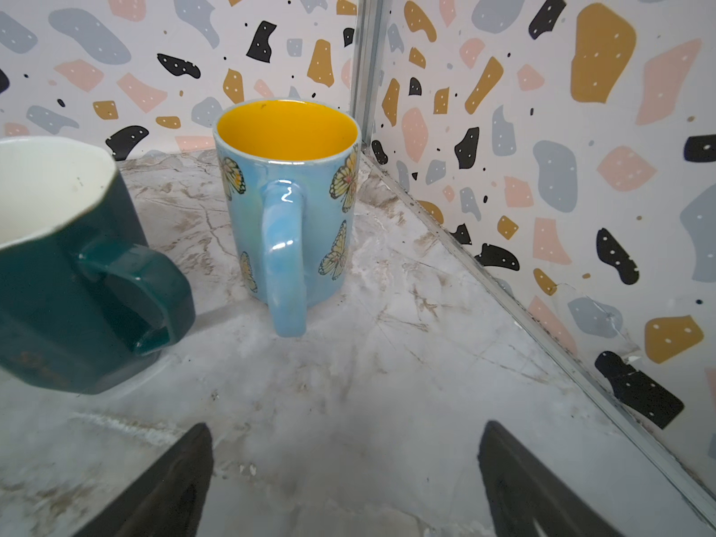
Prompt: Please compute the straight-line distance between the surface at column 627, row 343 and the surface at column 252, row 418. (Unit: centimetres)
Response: I'd say 29.1 centimeters.

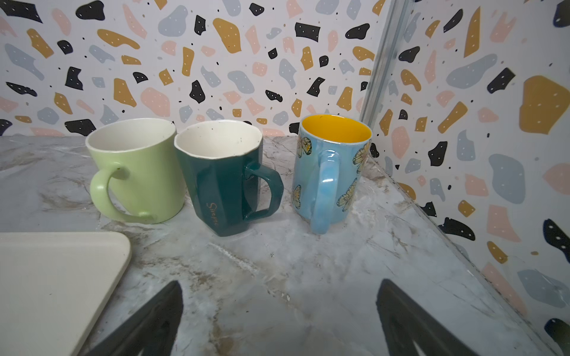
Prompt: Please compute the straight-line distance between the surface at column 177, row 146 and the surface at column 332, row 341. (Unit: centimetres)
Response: I'd say 20.6 centimeters.

